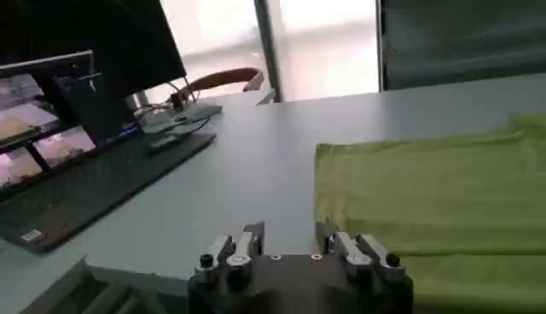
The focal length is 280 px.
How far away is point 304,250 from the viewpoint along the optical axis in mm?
271

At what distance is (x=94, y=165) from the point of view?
58.3 cm

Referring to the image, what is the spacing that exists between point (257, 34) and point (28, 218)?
1721 millimetres

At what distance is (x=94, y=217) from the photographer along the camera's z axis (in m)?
0.393

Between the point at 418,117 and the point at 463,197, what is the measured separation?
25.2 cm

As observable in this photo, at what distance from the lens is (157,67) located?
97.9 cm

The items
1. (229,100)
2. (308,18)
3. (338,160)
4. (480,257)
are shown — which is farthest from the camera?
(308,18)

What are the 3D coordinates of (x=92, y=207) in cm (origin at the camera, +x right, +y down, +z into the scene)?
(-26.9, 7.0, 41.4)

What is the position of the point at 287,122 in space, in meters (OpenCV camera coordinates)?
(0.029, -0.084, 0.621)

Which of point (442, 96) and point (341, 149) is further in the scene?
point (442, 96)

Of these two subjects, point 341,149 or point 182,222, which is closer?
point 182,222

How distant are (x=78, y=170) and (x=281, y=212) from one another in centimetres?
47.0

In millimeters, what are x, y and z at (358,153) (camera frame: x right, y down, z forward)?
(127, -11, 422)

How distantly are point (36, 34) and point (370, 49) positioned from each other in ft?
5.039

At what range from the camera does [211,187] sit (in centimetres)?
42.2

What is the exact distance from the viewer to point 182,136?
620 mm

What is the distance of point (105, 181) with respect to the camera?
493mm

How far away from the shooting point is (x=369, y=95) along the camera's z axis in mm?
672

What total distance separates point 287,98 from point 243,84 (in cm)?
31.9

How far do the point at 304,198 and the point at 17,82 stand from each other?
61.0 cm

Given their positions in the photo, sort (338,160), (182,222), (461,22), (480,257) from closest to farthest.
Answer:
(480,257)
(182,222)
(338,160)
(461,22)

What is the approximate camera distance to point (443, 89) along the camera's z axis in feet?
2.023

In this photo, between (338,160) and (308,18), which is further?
(308,18)
